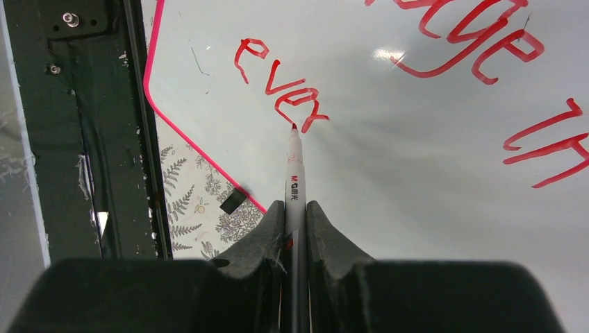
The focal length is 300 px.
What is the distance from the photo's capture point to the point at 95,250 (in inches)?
12.88

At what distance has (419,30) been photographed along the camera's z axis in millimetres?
146

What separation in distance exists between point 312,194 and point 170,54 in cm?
15.8

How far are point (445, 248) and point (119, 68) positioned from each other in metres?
0.351

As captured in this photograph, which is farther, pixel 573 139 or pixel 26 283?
pixel 26 283

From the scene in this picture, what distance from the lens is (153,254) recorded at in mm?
328

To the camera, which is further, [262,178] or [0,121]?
[0,121]

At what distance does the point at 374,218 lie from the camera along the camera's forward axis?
0.227 m

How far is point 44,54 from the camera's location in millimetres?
314

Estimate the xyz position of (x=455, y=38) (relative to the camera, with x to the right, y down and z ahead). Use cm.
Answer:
(7.5, -6.2, 14.0)

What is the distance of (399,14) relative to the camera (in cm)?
14.6

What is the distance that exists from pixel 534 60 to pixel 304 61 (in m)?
0.115

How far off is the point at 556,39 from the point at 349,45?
9.1cm

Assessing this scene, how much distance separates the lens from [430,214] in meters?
0.200

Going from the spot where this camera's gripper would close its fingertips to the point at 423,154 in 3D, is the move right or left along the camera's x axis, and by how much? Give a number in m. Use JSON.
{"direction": "right", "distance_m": 0.077}

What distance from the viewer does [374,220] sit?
228 mm

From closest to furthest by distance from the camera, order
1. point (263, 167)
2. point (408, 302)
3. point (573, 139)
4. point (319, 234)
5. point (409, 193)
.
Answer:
point (408, 302) → point (319, 234) → point (573, 139) → point (409, 193) → point (263, 167)

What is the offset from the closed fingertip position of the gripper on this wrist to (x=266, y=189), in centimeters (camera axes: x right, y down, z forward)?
(-2.7, -0.1, 12.0)

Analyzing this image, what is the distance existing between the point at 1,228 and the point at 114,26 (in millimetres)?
255

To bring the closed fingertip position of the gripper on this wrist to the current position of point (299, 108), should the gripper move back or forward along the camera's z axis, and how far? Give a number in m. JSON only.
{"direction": "forward", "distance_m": 0.056}

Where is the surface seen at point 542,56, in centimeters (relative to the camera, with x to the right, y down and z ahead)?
(10.6, -4.9, 12.9)

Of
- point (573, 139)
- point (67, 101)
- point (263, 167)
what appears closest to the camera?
point (573, 139)

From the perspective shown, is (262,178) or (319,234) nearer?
(319,234)

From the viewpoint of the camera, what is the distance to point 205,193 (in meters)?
0.323

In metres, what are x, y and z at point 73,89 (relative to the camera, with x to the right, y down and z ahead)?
(-0.238, -0.085, 0.316)

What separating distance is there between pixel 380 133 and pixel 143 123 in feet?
0.841

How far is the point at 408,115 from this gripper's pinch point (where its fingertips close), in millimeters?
84
